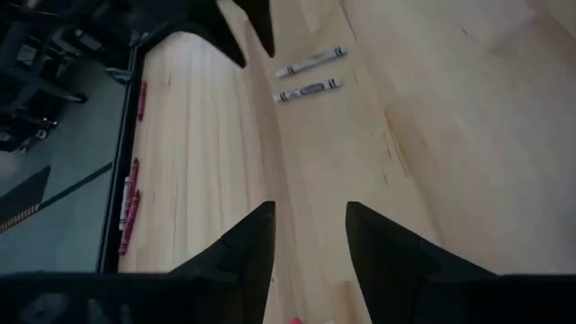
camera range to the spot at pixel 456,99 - 23.8 cm.
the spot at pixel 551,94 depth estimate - 20.5 cm.
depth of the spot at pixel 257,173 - 32.1 cm.
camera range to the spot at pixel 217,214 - 33.0 cm.
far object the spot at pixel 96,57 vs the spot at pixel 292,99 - The spot at pixel 96,57.
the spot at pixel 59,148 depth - 299.0 cm.
